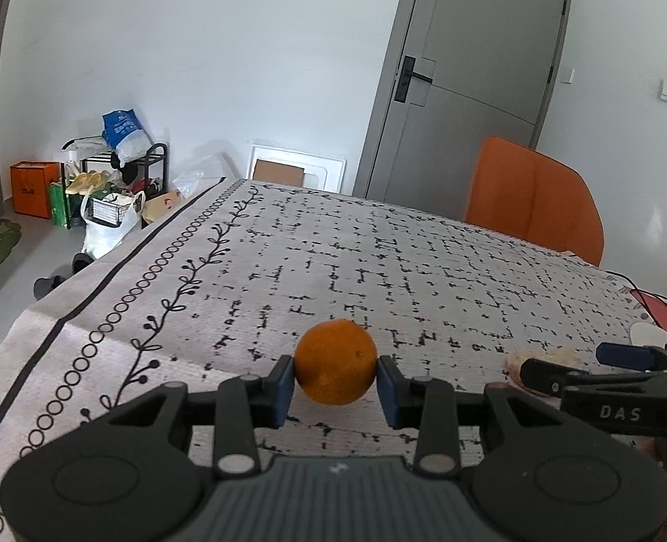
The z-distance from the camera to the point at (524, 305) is 30.4 cm.
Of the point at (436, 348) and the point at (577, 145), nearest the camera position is the point at (436, 348).
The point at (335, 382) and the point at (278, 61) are 163.1 cm apart.
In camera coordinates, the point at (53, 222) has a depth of 158.3 cm.
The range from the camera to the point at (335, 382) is 13.5 cm.
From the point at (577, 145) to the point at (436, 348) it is 150.0 cm.
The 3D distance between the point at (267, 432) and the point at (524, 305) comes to 27.4 cm.
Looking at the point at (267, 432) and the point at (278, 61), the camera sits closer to the point at (267, 432).
